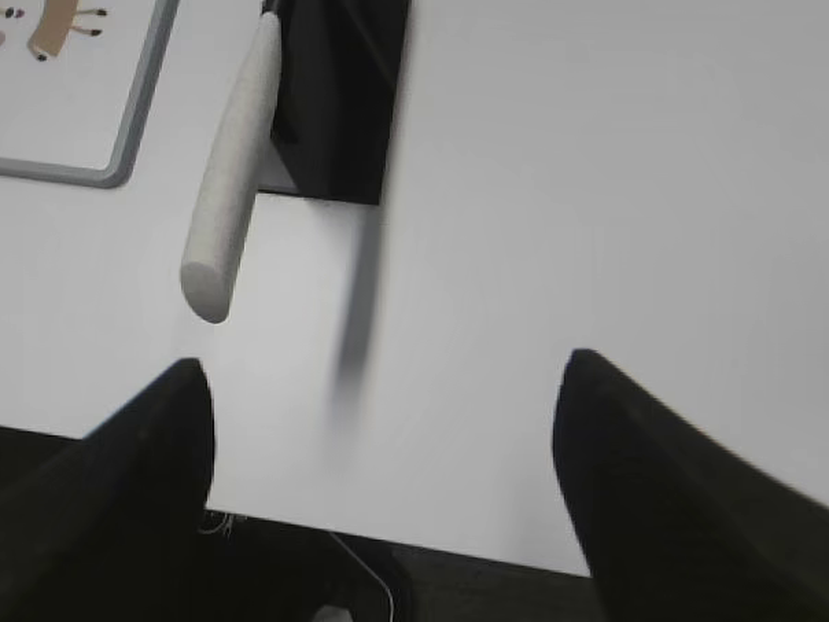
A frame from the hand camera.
1. Please say if the handle seen at (223, 210) is on the left or right of the tool.
left
2. How deep is the handle seen at (223, 210) relative to the fingertips, in the gripper's pointing direction? No need to be exact.
around 142mm
